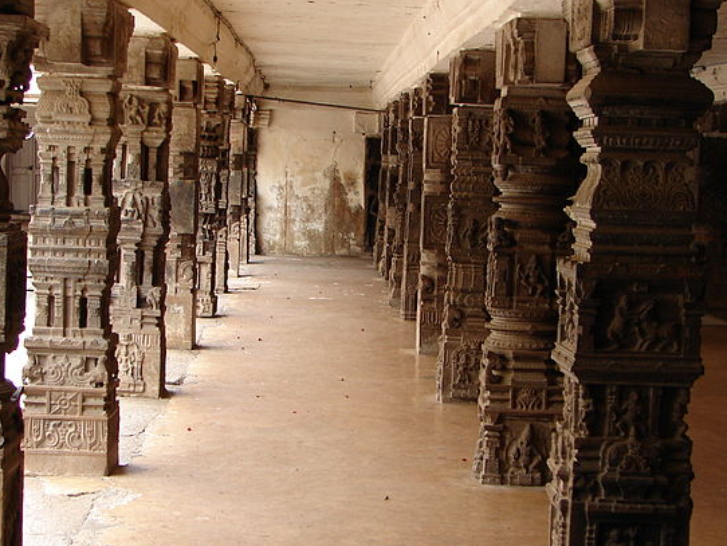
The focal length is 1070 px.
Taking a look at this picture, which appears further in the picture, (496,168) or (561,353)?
(496,168)

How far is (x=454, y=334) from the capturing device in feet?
31.1

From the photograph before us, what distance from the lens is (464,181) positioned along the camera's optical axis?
926 cm

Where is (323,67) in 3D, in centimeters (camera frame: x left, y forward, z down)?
(64, 1721, -330)

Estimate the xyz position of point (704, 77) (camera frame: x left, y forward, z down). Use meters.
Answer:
(-4.40, 13.87, -2.53)

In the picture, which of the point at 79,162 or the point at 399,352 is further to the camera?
the point at 399,352

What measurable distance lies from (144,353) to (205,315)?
16.4ft

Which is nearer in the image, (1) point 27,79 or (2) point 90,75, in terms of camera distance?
(1) point 27,79

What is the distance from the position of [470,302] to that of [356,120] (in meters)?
14.4

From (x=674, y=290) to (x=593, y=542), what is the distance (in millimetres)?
1171

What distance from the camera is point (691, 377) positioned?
15.5 ft

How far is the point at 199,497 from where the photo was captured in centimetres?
670

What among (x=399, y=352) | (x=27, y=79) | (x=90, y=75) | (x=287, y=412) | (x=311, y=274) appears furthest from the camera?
(x=311, y=274)

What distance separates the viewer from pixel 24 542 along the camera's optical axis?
5.73m

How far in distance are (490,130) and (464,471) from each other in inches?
120

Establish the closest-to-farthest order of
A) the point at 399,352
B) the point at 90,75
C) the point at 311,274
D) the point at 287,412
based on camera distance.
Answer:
the point at 90,75
the point at 287,412
the point at 399,352
the point at 311,274

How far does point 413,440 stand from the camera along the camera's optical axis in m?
8.25

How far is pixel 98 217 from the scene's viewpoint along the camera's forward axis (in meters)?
6.78

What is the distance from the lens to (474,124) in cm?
904

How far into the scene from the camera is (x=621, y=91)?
14.9 feet

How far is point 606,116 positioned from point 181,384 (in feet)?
20.6

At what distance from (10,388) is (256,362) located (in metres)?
6.50

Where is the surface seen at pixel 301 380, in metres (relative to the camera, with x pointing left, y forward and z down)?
(0.61, 10.43, 1.04)
